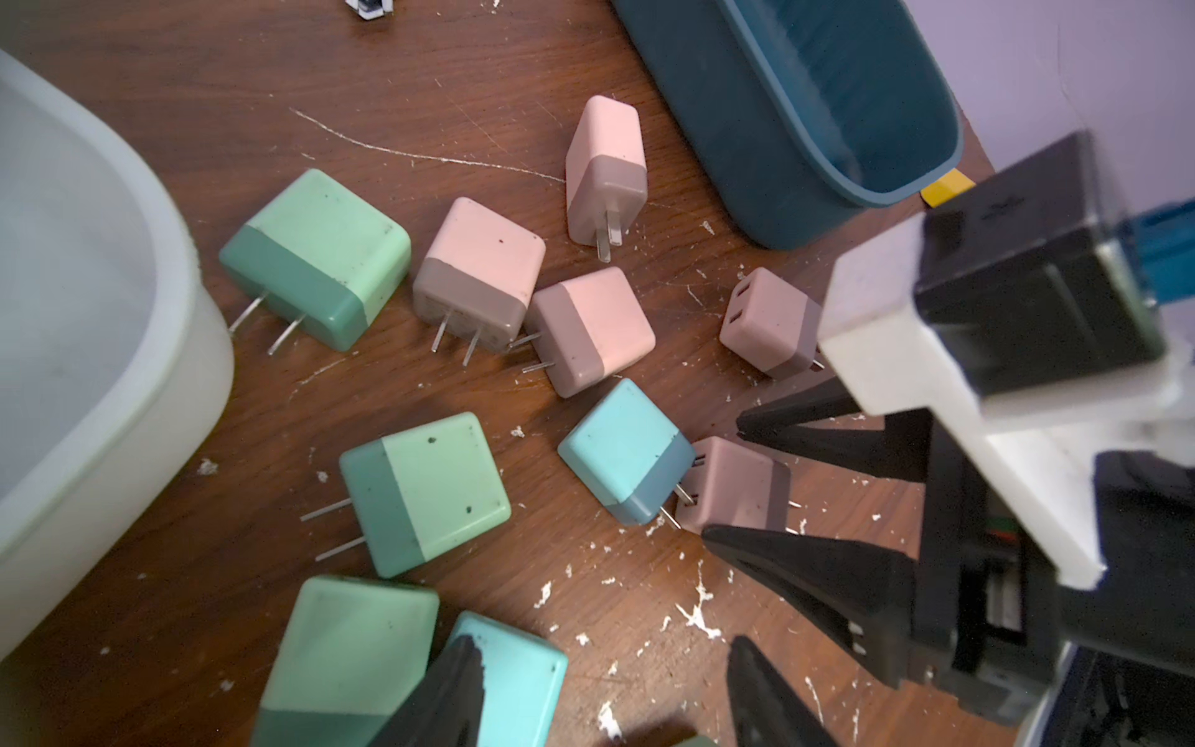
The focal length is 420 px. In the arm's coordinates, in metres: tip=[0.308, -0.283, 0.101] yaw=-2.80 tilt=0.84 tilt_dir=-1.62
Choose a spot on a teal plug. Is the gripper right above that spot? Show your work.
Teal plug: at (518, 673)
Going straight down, the gripper lands at: (519, 601)
Offset right in the image ≈ -0.005 m
Offset up in the image ≈ -0.017 m
Image right, in the arm's axes = (cos(yaw), sin(yaw)) = (cos(-2.80), sin(-2.80)) = (-0.942, -0.335)
Image up, in the arm's axes = (-sin(yaw), cos(yaw)) = (0.335, -0.942)
Move = offset right × image right + offset up × image up = -0.005 × (-0.942, -0.335) + (-0.017) × (0.335, -0.942) = (-0.001, 0.018) m
New position = tip + move = (0.308, -0.283) + (-0.001, 0.018) = (0.307, -0.265) m
Length of the move = √((-0.001)² + 0.018²) = 0.018 m
Lined up (within 0.02 m)? 0.018 < 0.02, so yes
